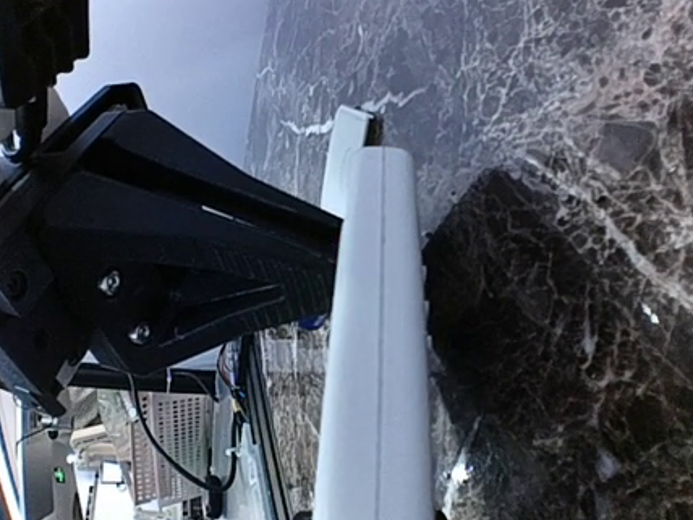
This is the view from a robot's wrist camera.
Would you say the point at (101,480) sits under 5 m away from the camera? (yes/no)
yes
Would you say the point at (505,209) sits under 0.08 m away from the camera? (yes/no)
no
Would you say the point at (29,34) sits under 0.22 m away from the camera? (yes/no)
yes
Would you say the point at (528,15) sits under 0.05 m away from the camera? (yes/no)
no
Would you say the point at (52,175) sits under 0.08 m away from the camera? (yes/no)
no
